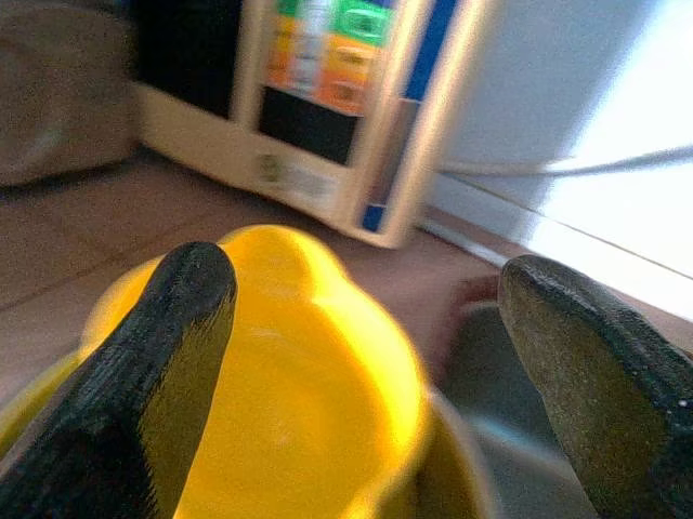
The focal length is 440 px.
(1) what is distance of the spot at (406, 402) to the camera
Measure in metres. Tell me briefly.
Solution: The range from the camera to the spot at (406, 402) is 0.144 m.
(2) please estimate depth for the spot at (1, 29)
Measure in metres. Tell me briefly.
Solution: The camera is separated from the spot at (1, 29) by 0.212 m.
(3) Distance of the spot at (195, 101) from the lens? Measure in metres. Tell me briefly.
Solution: The spot at (195, 101) lies at roughly 0.289 m from the camera.
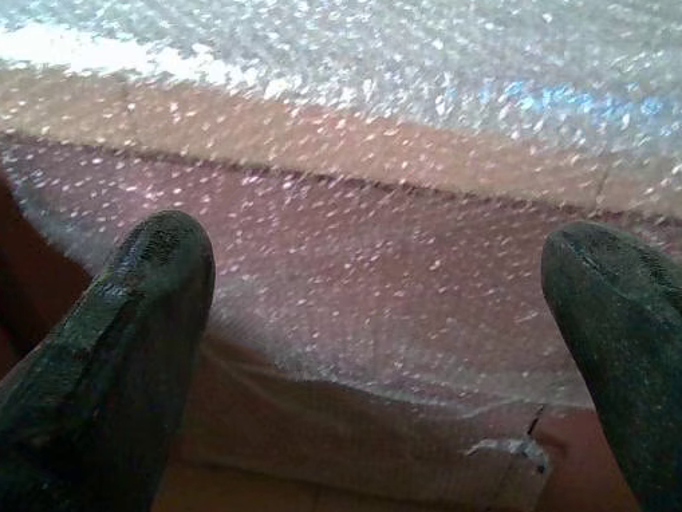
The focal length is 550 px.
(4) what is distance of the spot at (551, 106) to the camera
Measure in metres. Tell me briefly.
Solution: The range from the camera to the spot at (551, 106) is 0.254 m.
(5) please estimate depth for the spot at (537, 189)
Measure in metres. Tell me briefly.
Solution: The camera is separated from the spot at (537, 189) by 0.278 m.
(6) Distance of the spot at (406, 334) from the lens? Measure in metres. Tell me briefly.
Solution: The spot at (406, 334) lies at roughly 0.437 m from the camera.
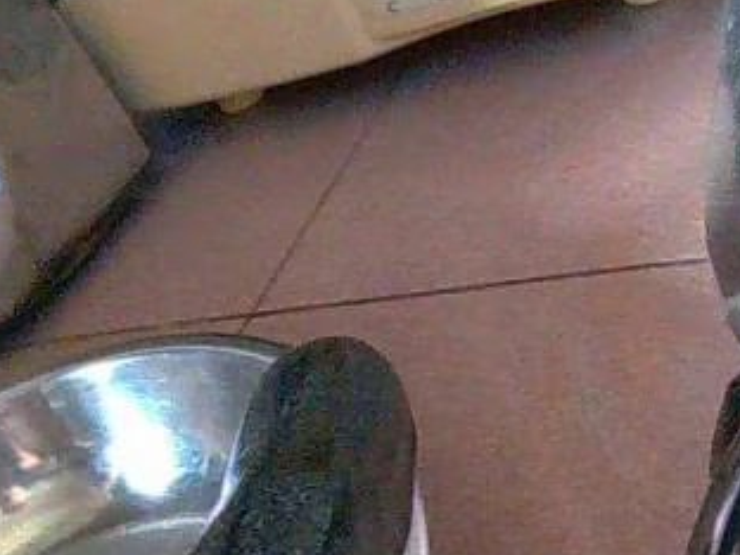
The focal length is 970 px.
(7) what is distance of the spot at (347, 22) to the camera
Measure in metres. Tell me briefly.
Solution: The range from the camera to the spot at (347, 22) is 0.299 m.
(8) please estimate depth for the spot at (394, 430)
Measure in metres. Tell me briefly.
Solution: The camera is separated from the spot at (394, 430) by 0.094 m.
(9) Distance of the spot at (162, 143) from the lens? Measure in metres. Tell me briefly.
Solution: The spot at (162, 143) lies at roughly 0.385 m from the camera.
